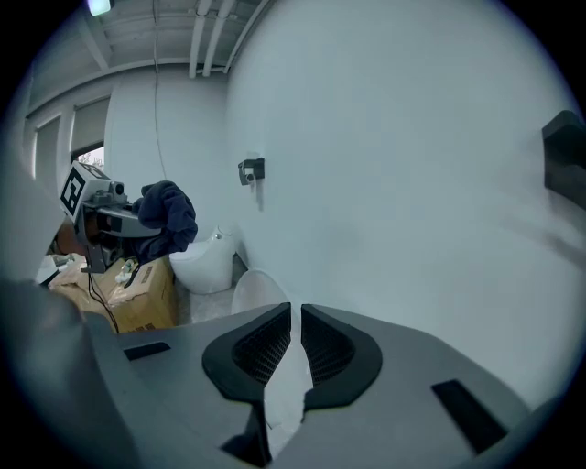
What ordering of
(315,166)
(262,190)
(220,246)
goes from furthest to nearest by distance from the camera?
(220,246)
(262,190)
(315,166)

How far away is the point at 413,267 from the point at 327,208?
27.8cm

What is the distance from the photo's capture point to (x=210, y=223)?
5.022ft

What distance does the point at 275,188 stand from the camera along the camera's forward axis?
637 mm

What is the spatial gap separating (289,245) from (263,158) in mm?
481

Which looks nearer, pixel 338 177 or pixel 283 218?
pixel 338 177

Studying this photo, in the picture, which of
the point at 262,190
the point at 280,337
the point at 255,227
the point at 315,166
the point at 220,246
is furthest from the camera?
the point at 220,246

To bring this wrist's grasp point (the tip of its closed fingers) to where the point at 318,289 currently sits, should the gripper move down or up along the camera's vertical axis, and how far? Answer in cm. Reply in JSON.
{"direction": "down", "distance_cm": 15.5}

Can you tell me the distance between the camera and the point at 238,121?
0.888 m

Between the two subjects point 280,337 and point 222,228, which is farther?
point 222,228

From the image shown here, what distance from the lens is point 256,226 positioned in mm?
934

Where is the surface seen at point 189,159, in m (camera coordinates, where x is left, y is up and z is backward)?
(1.191, 0.861, -1.192)

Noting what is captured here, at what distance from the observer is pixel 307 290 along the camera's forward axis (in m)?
0.598

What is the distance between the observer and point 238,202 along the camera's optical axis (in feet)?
3.863

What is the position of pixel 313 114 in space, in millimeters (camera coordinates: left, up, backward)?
(-57, 393, -357)

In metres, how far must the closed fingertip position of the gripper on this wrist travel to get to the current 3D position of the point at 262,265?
0.952

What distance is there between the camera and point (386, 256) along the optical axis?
288 millimetres

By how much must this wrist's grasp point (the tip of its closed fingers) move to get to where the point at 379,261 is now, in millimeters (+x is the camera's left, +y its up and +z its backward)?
(-211, -7, -198)

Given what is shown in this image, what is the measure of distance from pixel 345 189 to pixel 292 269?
0.453 m

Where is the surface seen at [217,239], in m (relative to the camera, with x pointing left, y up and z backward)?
(0.658, -0.021, -1.066)

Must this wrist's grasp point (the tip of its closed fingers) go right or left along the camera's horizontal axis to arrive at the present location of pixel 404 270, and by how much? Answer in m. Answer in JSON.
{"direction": "right", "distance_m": 0.248}

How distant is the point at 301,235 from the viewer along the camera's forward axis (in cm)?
54.9

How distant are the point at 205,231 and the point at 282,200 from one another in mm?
1402

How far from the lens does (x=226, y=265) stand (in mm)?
1151

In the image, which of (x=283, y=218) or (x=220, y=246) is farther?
(x=220, y=246)

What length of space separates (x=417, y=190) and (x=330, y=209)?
9.08 inches

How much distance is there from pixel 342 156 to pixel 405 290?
36.8 cm
